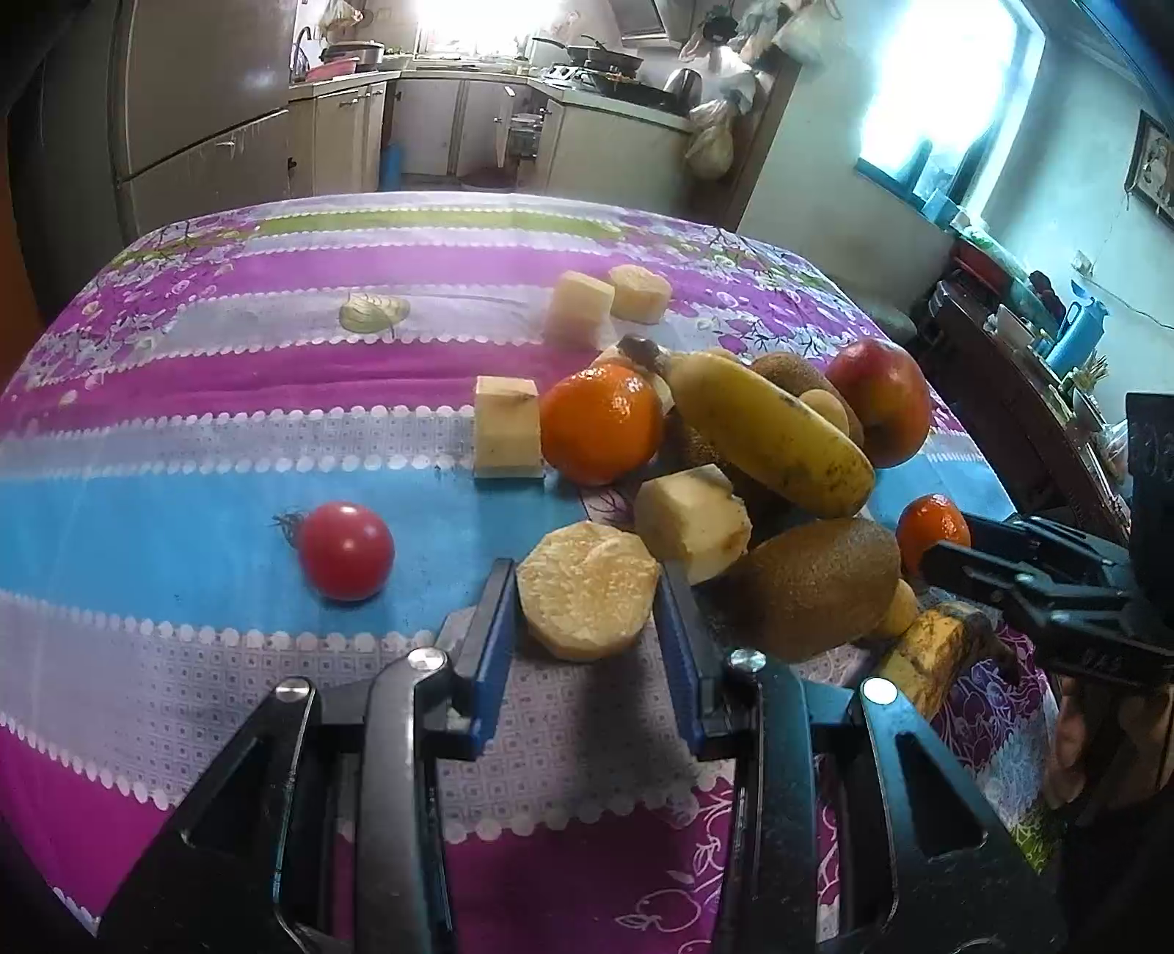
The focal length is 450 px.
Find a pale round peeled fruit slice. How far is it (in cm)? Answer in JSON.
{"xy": [588, 577], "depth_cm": 11.2}
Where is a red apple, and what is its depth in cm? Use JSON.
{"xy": [878, 379], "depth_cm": 17.9}
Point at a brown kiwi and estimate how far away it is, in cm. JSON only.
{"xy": [817, 588], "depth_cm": 10.9}
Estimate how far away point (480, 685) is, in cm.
7.3
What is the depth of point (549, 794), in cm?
9.4
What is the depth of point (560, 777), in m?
0.097
